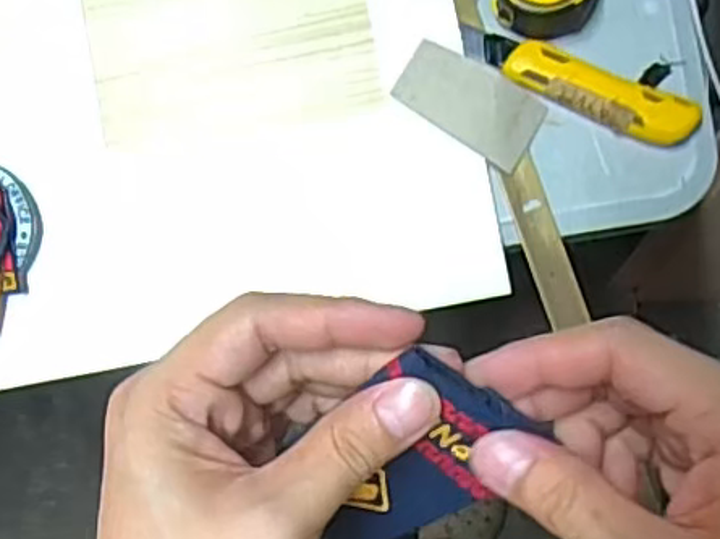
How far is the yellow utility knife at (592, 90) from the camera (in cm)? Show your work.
Edges: (485, 48), (702, 121)
Actual span across the line of sight ≈ 15.2 cm
Apparent span = sqrt((702 - 485)^2 + (121 - 48)^2) = 229 px
Focal length ≈ 910 px
Distance = focal length * actual span / apparent span = 910 * 15.2 / 229 = 60.4 cm
